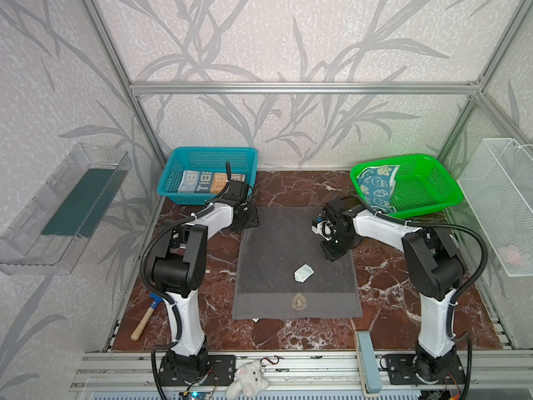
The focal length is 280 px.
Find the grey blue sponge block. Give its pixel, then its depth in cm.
(371, 374), 69.8 cm
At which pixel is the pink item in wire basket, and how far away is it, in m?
(511, 254), 0.738 m
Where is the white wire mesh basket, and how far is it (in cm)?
(532, 231), 63.7 cm
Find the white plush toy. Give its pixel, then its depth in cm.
(250, 378), 70.7 cm
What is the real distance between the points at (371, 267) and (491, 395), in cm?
42.9
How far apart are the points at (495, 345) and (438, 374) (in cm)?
25.9
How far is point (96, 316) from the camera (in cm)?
83.1
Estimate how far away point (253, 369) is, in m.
0.726
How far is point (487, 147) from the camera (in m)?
0.783
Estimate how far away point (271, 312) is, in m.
0.842
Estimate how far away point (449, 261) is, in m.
0.545
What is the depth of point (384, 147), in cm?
120.1
